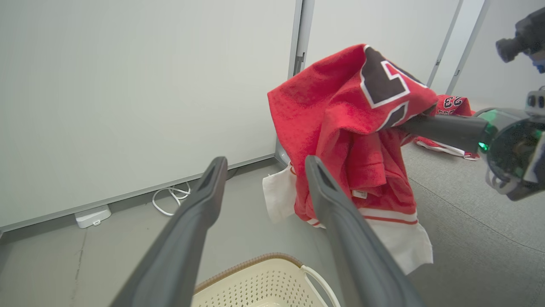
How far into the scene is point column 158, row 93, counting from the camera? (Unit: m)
0.589 m

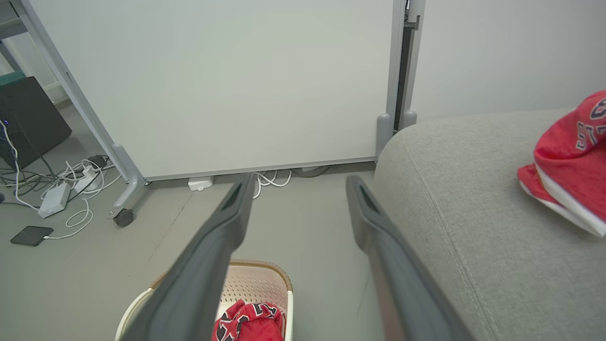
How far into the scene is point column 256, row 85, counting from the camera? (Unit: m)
0.691 m

